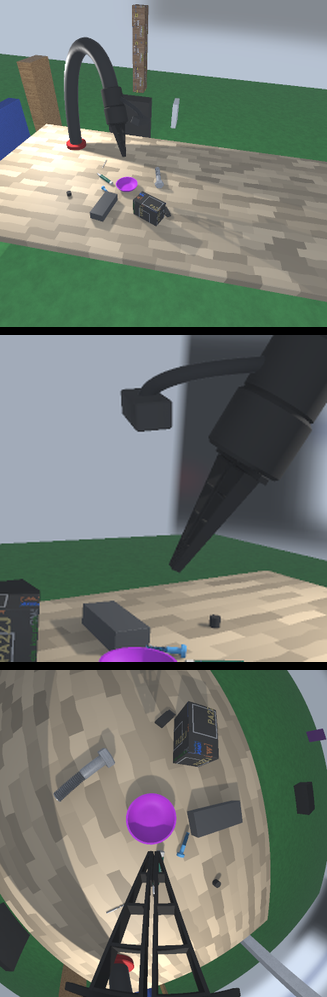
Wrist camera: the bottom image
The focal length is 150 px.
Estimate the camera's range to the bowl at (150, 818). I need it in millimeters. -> 264 mm
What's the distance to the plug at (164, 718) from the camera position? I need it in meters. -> 0.230 m
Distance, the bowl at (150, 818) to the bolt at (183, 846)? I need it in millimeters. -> 79 mm
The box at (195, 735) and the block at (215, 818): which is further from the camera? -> the block
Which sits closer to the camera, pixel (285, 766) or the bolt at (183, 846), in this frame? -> the bolt at (183, 846)
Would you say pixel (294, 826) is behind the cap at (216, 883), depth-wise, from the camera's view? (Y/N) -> Y
